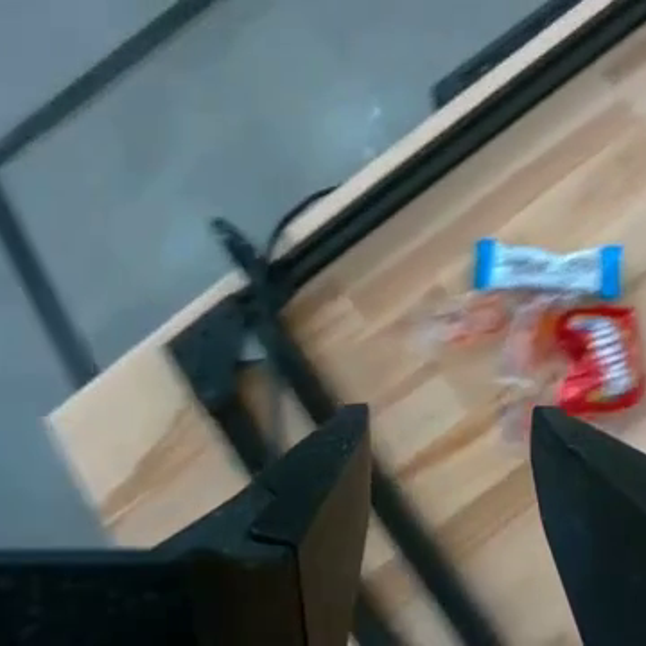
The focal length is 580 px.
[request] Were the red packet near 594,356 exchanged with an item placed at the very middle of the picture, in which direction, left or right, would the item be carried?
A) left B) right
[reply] B)
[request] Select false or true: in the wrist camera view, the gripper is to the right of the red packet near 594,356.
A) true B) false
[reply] B)
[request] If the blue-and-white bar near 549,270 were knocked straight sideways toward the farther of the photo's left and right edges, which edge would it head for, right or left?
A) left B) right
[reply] A)
